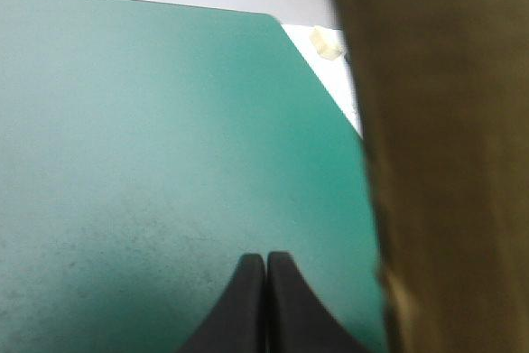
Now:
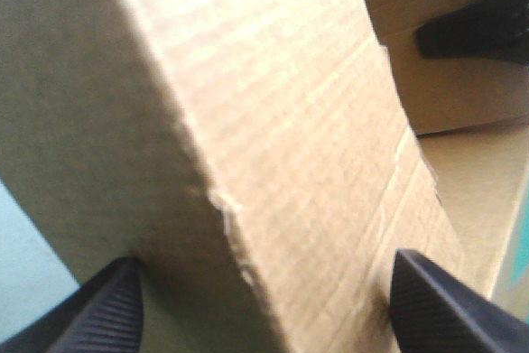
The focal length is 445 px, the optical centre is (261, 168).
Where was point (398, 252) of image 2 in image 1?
moved
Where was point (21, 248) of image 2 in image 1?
out of view
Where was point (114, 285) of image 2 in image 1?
on the gripper
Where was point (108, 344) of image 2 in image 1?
on the gripper
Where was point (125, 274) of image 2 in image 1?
on the gripper
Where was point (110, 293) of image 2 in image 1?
on the gripper
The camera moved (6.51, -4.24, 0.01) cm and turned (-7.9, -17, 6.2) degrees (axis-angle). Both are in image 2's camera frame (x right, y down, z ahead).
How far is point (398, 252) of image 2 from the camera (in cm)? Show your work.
Same point in image 1: it moved, so can't triangulate
Depth by eye ≈ 11.4 cm
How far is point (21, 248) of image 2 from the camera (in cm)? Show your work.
Same point in image 1: out of view, so can't triangulate
Depth by eye ≈ 36.3 cm
